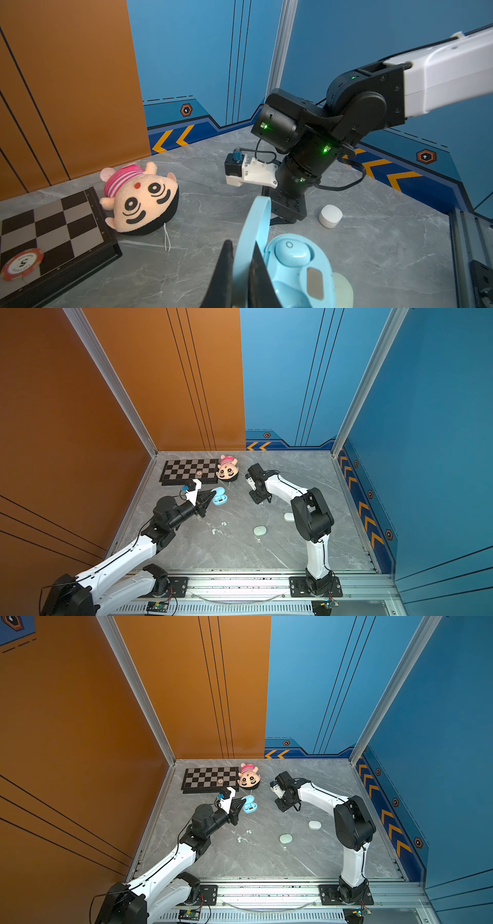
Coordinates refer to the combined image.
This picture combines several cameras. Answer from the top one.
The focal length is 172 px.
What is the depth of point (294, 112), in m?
0.227
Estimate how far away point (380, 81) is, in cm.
17.7
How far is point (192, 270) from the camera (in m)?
0.298
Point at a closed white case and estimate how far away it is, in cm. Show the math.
Position in the image: (331, 215)
Edges: (322, 225), (337, 207)
Apparent size = √((337 - 322)² + (225 - 207)²) = 23 px
Actual size ≈ 5.8 cm
Depth = focal length · actual size / apparent size = 172 · 5.8 / 23 = 43.4 cm
